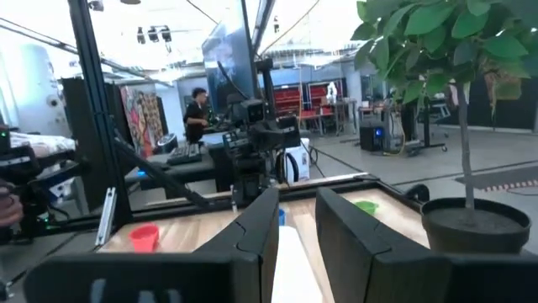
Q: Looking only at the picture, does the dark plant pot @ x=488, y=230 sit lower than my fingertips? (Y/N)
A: Y.
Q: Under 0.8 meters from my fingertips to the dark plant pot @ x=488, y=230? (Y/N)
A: Y.
